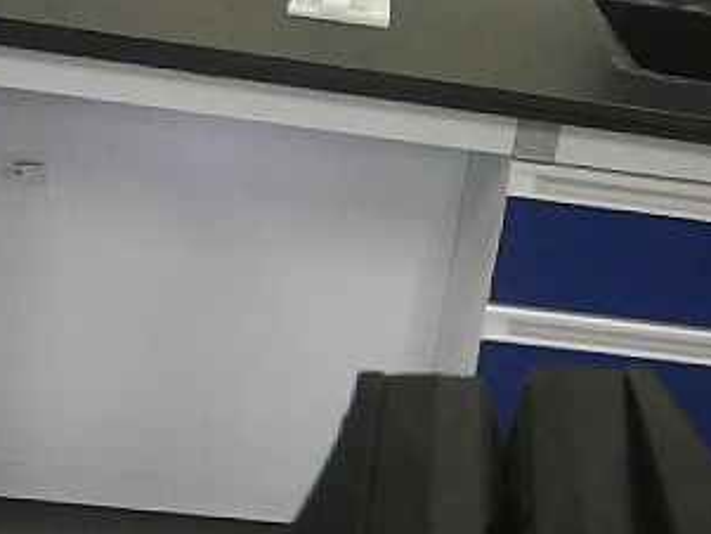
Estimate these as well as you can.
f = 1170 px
From the camera's viewpoint, is point (x=324, y=232) closer in than point (x=631, y=308)? (yes/no)
Answer: no
Quick check: how far is point (x=631, y=308) from point (x=83, y=383)? Don't use digits.
Answer: seventy-four centimetres
Point (x=83, y=383) is less than 65 centimetres from camera, true? (yes/no)
Answer: no
If I'm looking through this camera, how far away is point (x=232, y=327)? Don't use digits.
Answer: one hundred forty-seven centimetres
Let me know whether point (x=551, y=277) is farther from the camera than 50 centimetres. (yes/no)
Answer: yes
How far away from the viewer does point (x=539, y=166) sit? Don't use digits.
Answer: one hundred two centimetres
Camera distance of point (x=457, y=180)? Don't use digits.
Answer: one hundred thirty-nine centimetres
